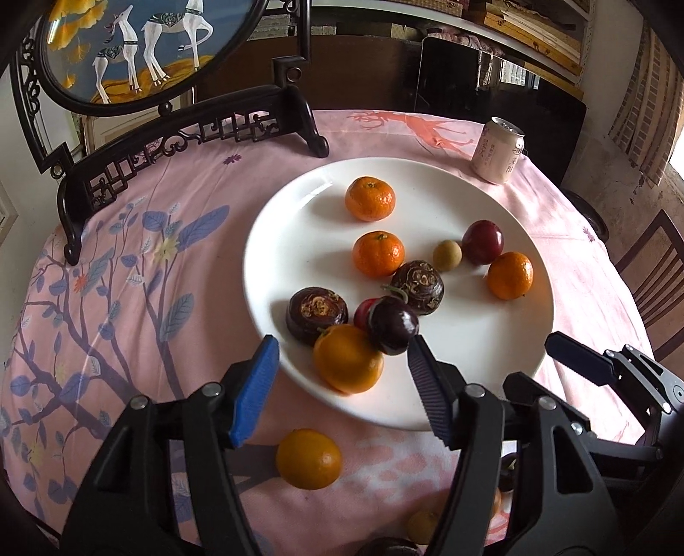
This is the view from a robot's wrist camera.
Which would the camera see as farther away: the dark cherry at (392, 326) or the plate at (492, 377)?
the plate
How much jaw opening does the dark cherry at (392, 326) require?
0.026 meters
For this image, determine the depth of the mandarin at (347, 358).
0.128 meters
